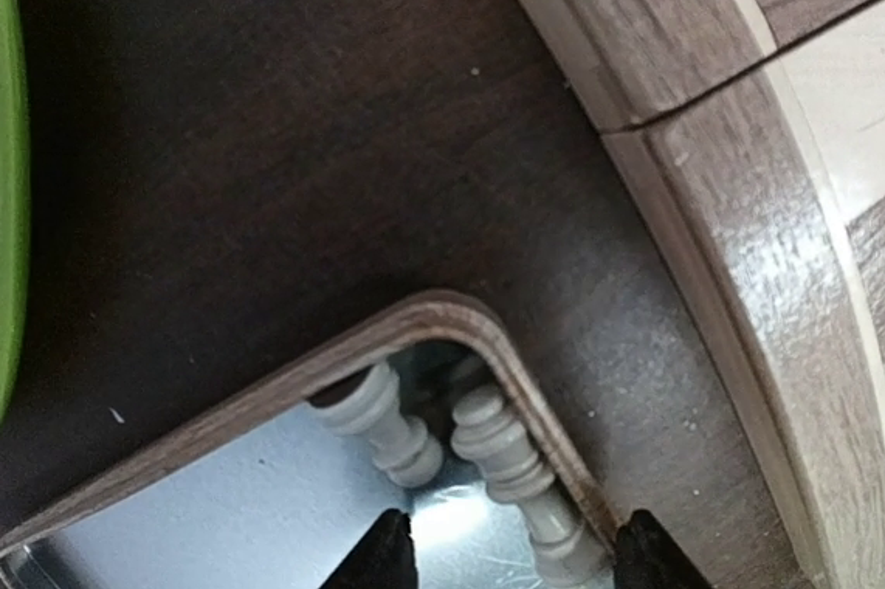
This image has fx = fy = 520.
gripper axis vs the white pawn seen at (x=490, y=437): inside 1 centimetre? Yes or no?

no

